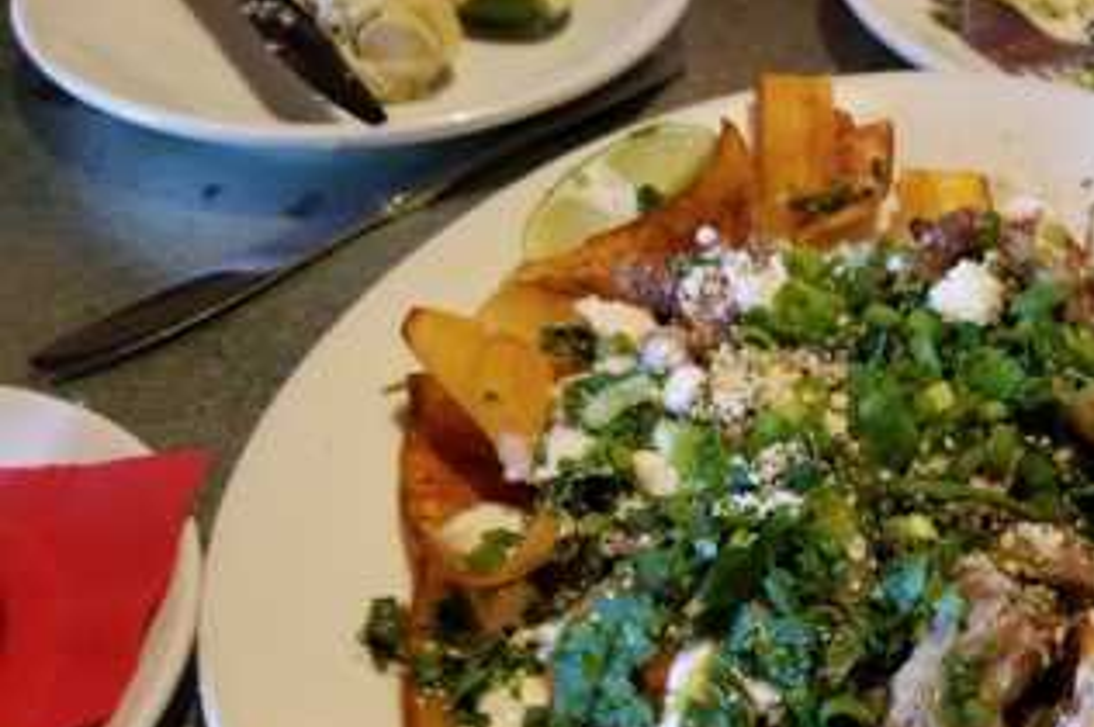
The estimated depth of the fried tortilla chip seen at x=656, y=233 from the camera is 62.2 cm.
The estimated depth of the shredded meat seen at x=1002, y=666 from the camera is 51.9 cm.
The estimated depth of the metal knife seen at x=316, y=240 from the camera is 71.5 cm.
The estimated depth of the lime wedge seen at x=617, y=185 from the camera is 64.4 cm.
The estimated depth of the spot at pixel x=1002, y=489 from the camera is 55.7 cm.
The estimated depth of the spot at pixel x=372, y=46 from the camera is 73.4 cm.
